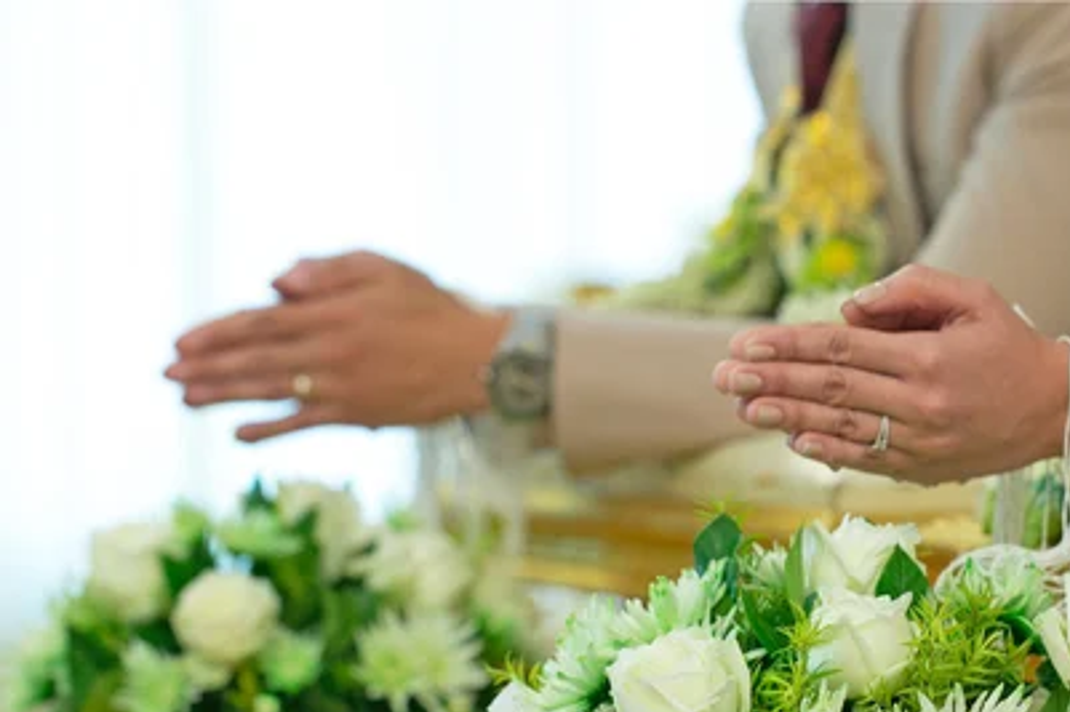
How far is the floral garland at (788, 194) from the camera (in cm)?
285.7
